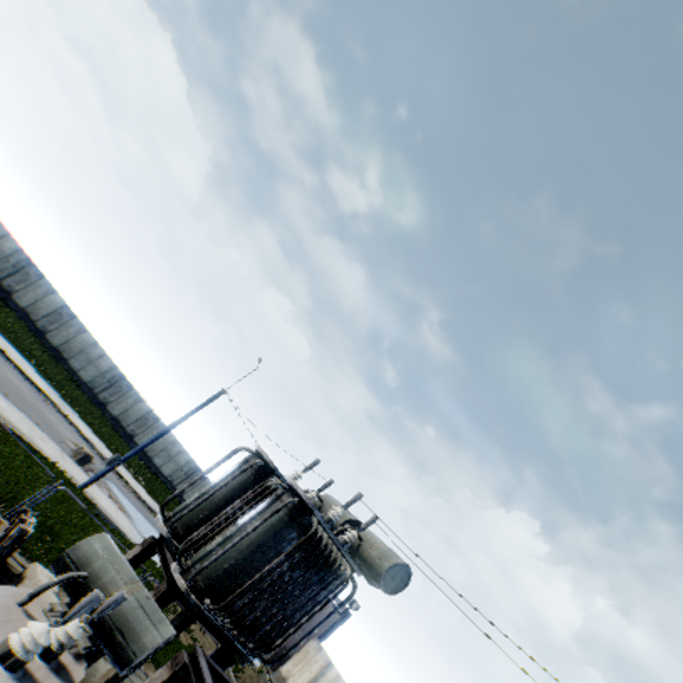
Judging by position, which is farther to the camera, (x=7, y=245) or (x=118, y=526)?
(x=7, y=245)

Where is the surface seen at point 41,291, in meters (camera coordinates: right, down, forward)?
(-23.47, -3.58, 45.04)

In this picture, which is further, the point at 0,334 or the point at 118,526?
the point at 0,334

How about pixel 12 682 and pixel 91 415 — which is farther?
pixel 91 415

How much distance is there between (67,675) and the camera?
241 inches

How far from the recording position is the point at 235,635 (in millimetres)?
9800

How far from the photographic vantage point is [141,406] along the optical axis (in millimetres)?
48924

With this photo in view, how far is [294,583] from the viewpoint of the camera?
1002cm

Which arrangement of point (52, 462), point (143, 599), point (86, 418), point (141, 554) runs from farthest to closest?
point (86, 418), point (52, 462), point (141, 554), point (143, 599)

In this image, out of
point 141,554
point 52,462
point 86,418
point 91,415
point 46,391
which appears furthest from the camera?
point 91,415

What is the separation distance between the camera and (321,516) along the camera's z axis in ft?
34.7

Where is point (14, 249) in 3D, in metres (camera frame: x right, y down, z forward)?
(-24.71, -6.62, 44.08)

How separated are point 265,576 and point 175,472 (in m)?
43.4

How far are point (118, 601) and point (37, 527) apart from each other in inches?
526

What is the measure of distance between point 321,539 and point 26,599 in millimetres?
5633

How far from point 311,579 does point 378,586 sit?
2.06 metres

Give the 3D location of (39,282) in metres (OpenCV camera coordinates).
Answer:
(-23.49, -4.22, 44.93)

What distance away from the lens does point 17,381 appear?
29908 millimetres

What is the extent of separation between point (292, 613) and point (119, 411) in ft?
139

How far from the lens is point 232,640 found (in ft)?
33.1

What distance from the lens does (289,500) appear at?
10.3 metres

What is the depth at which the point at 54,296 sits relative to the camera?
45445mm

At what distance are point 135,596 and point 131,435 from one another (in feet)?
147
